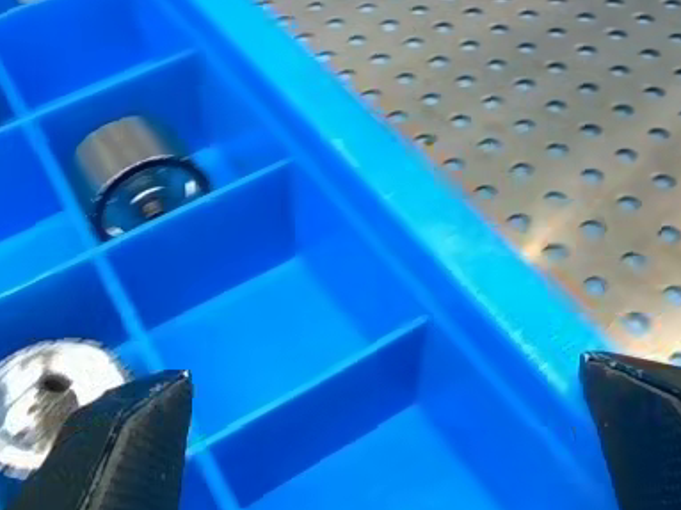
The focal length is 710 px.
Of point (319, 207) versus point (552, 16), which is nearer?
point (319, 207)

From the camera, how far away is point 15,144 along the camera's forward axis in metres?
0.187

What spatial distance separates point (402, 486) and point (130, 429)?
88mm

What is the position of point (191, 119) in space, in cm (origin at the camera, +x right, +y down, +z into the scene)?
(-4.6, -4.2, 21.7)

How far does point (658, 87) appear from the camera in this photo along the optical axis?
248 millimetres

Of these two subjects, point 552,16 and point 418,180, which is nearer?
point 418,180

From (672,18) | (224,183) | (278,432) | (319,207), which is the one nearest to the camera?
(278,432)

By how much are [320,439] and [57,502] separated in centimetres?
8.6

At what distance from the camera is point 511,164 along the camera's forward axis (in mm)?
228

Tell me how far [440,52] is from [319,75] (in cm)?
12.0

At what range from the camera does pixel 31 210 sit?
202mm

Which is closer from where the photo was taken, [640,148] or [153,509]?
[153,509]

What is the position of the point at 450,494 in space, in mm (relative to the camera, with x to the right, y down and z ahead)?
(24, 52, 150)

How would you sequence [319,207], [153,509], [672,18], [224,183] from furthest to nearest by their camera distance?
1. [672,18]
2. [224,183]
3. [319,207]
4. [153,509]

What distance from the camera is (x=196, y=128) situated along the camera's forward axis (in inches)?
8.65

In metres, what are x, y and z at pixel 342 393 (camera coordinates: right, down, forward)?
(0.000, 0.028, 0.139)

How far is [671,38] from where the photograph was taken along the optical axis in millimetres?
267

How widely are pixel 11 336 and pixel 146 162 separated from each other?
5.3cm

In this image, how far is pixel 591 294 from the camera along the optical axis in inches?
7.62

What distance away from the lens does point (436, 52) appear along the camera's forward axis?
0.883ft

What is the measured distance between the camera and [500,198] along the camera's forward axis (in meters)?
0.219

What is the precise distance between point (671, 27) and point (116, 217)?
216 millimetres
